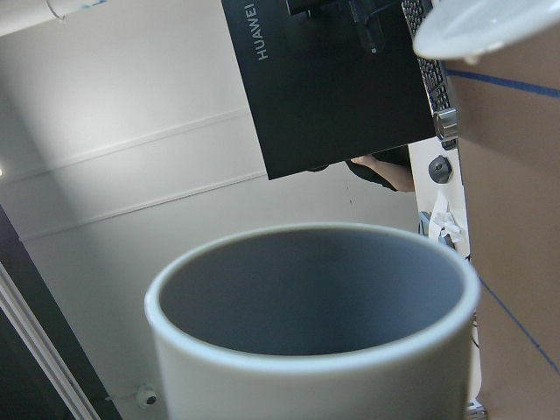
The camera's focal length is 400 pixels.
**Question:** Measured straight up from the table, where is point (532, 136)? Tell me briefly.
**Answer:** It's 0 millimetres up.

